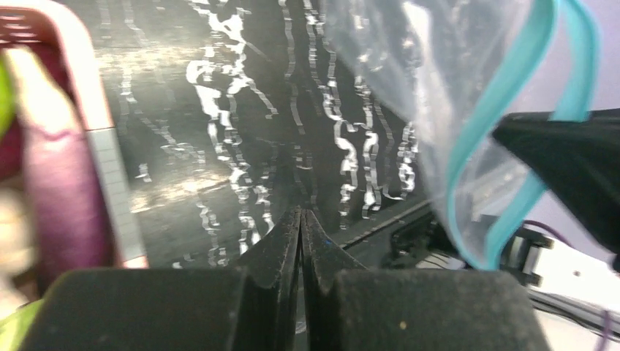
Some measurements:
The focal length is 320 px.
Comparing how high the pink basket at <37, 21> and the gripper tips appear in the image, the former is higher.
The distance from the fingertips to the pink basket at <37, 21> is 16.3 cm.
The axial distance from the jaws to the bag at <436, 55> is 33.9 cm.
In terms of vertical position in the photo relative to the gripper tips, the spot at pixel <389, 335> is further down.
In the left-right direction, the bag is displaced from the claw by 19.0 cm to the right.
